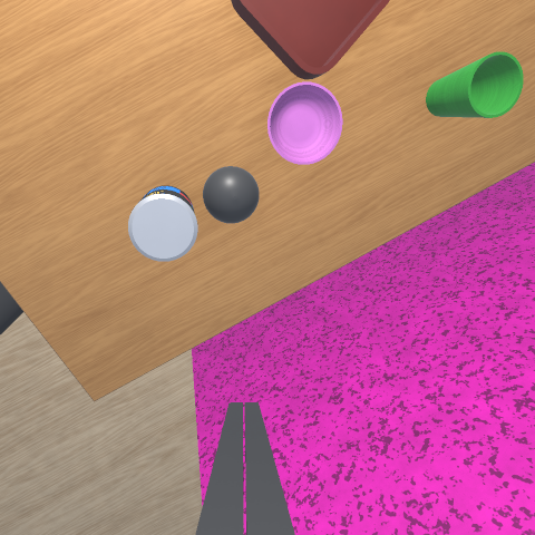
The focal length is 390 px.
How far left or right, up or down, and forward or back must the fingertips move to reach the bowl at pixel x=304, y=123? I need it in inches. 3.0 inches to the right, 5.7 inches up, 14.5 inches forward
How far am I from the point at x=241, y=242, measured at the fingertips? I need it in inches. ~14.3 inches
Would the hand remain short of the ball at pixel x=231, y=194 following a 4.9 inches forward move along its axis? yes
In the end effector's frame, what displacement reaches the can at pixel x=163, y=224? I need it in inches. 3.0 inches to the left, 1.6 inches up, 8.9 inches forward
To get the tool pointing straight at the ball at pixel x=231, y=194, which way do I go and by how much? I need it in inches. 0.5 inches to the left, 2.5 inches up
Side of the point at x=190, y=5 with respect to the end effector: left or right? left
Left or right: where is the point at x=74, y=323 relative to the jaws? left
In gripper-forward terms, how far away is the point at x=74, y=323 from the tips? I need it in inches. ~13.0 inches
